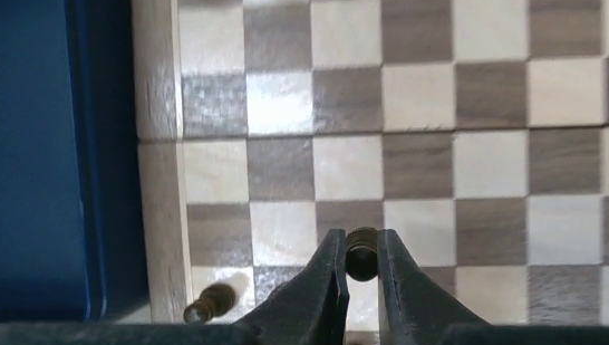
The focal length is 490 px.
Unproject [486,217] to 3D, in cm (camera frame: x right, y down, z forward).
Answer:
(7.8, 1.9, 19.9)

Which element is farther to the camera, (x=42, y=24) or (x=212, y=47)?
(x=42, y=24)

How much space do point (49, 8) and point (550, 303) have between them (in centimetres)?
28.6

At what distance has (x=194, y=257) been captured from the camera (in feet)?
0.766

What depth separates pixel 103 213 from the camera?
215 mm

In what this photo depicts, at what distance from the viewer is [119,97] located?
22.9 cm

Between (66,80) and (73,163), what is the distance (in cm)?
4.3

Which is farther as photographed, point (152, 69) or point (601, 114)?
point (152, 69)

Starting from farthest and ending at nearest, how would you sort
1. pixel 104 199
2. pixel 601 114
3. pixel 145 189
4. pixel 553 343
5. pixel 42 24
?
pixel 42 24, pixel 145 189, pixel 104 199, pixel 601 114, pixel 553 343

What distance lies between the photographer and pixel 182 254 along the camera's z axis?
23.5cm

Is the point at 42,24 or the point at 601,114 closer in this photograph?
the point at 601,114

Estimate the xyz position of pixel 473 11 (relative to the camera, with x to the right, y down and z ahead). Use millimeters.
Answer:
(71, -67, 197)

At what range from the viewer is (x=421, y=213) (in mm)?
206

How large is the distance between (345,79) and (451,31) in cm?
4.9

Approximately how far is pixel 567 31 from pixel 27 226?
28.8 cm

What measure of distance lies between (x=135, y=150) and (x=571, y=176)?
0.195 m

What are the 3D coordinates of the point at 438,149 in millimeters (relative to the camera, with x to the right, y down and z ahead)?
(58, -10, 203)

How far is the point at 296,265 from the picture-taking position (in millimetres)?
221

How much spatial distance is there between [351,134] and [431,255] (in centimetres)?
6.3

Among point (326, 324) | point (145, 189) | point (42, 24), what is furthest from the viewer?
point (42, 24)

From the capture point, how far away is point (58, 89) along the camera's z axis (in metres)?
0.274

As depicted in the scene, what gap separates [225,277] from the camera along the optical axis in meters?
0.230

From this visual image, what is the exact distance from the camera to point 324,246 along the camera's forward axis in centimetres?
12.6
